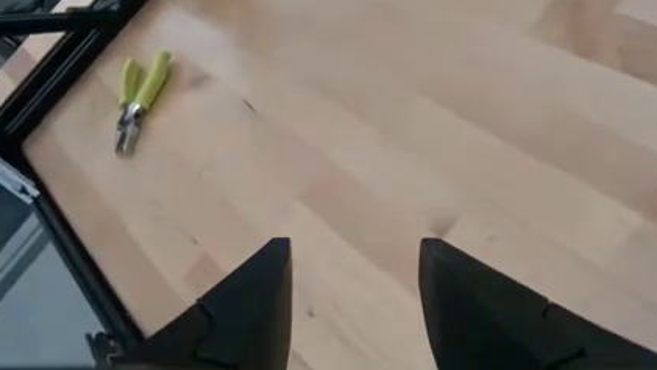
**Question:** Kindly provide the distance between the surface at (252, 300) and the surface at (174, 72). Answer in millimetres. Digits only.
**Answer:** 583

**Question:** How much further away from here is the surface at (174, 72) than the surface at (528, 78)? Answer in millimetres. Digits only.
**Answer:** 186

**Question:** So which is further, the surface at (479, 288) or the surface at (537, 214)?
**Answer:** surface at (537, 214)

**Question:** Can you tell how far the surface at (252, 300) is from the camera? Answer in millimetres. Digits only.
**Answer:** 74

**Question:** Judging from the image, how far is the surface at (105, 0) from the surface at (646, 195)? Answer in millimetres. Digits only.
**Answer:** 675

